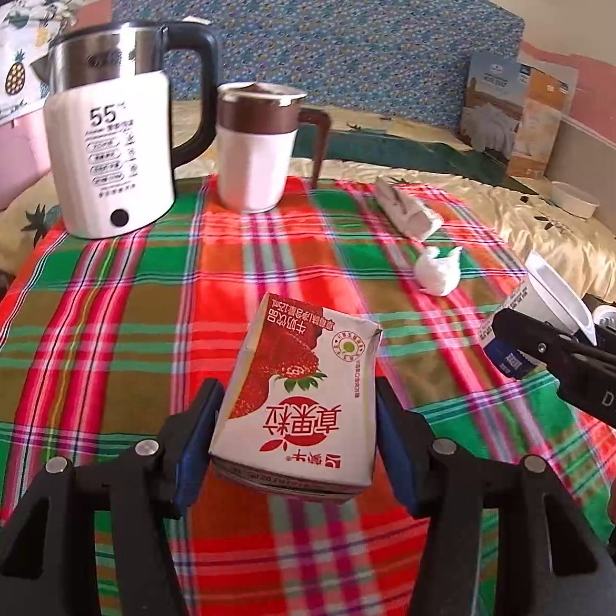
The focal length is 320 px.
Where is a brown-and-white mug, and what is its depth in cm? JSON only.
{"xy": [256, 153], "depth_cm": 29.7}
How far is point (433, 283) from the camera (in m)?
0.263
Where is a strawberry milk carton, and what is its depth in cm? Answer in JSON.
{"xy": [296, 364], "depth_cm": 11.3}
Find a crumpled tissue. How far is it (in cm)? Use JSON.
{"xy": [438, 269], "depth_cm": 25.6}
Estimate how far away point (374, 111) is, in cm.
129.1
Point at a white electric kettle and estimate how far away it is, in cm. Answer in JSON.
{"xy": [111, 142], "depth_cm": 23.5}
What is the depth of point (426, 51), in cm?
107.2
